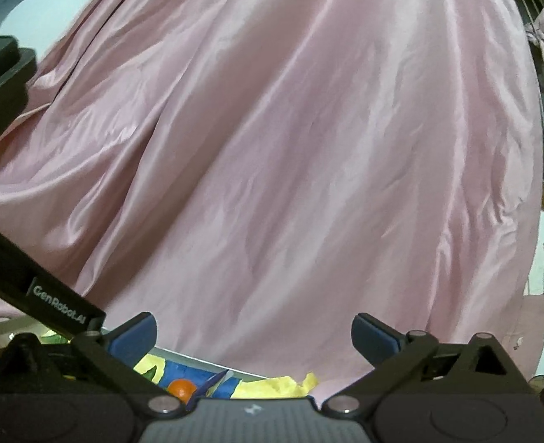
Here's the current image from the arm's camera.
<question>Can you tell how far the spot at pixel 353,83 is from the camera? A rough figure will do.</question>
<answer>47 cm</answer>
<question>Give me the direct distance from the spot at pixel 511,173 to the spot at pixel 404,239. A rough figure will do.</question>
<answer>28 cm</answer>
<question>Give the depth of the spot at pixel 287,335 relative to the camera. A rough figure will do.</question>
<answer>45 cm</answer>
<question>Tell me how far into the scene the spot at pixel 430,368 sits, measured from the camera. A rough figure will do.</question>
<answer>7 cm</answer>
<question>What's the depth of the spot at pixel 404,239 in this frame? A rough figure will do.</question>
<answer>47 cm</answer>
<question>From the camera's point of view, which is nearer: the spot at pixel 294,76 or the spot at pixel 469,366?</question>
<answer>the spot at pixel 469,366</answer>
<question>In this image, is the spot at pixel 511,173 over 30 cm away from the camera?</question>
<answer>yes</answer>
